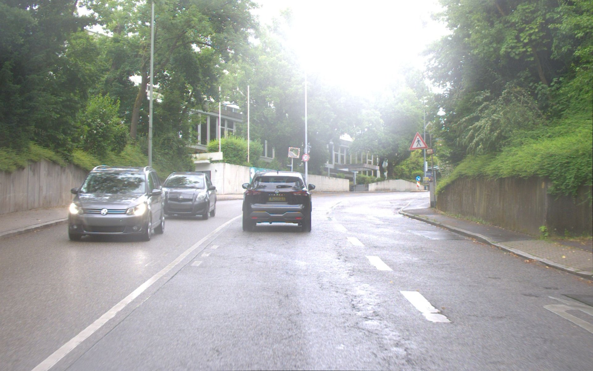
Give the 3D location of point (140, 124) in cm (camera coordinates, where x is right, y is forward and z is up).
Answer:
(-791, 5444, 293)

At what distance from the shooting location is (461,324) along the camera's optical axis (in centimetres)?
1082

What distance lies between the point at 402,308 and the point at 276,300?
1.49 metres

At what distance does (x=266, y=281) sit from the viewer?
14670 mm

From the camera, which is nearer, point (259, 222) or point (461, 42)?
point (259, 222)

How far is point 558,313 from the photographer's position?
11.7 m

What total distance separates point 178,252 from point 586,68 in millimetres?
15595

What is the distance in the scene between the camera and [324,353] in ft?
28.8

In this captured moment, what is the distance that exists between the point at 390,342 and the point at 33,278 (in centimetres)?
669

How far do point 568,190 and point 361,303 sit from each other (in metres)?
13.2

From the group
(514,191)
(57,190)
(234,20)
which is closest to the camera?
(514,191)

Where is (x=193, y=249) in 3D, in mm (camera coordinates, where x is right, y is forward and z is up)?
(-1901, 19880, -1265)

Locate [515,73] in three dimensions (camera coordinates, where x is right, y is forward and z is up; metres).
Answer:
(6.66, 31.93, 3.23)

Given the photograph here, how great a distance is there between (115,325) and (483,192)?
81.9ft

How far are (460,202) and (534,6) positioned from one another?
10.8m

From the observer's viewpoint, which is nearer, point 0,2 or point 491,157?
point 0,2

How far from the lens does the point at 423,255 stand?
19718 millimetres

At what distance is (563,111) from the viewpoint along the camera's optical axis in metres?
30.4

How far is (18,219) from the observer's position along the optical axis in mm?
27110

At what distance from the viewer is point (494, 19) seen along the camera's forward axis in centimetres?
3249

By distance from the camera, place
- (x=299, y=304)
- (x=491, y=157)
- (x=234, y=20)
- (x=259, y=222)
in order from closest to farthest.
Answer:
(x=299, y=304)
(x=259, y=222)
(x=491, y=157)
(x=234, y=20)

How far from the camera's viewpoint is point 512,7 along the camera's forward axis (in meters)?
31.2

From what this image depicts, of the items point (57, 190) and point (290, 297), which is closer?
point (290, 297)
